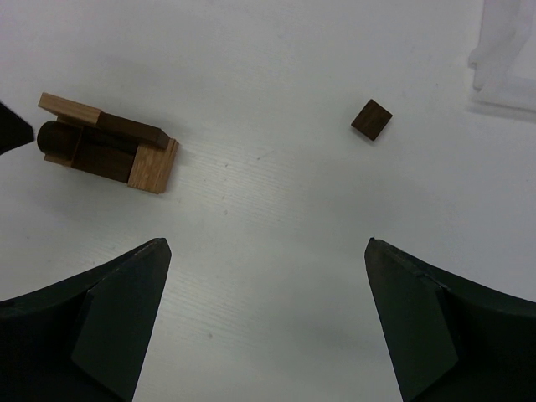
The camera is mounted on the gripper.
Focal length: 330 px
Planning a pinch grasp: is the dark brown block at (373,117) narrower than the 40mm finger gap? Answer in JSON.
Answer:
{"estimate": true}
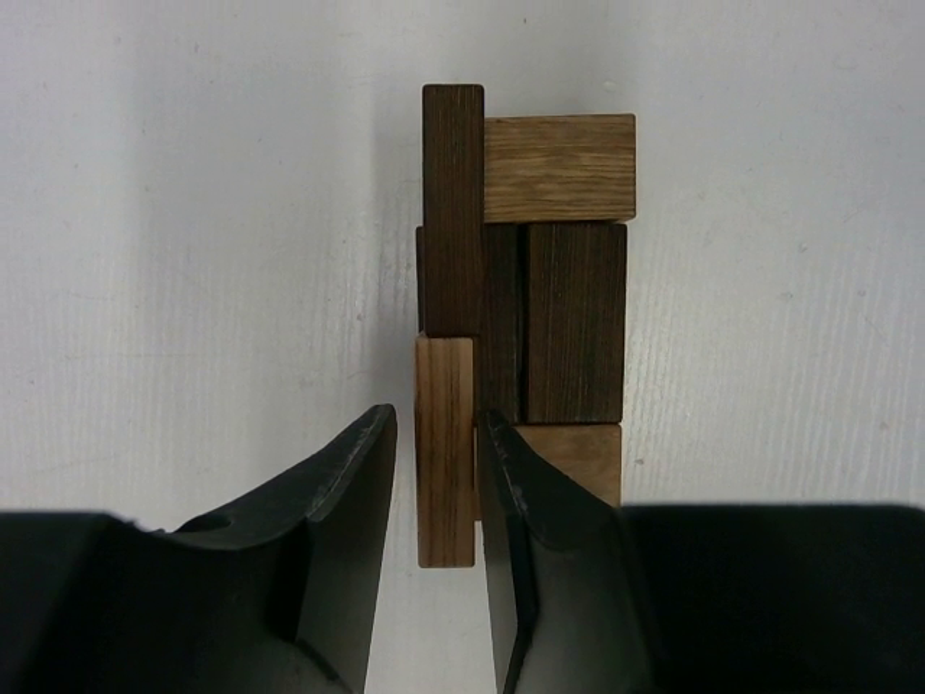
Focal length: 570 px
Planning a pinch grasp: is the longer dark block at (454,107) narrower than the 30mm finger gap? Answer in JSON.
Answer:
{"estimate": true}
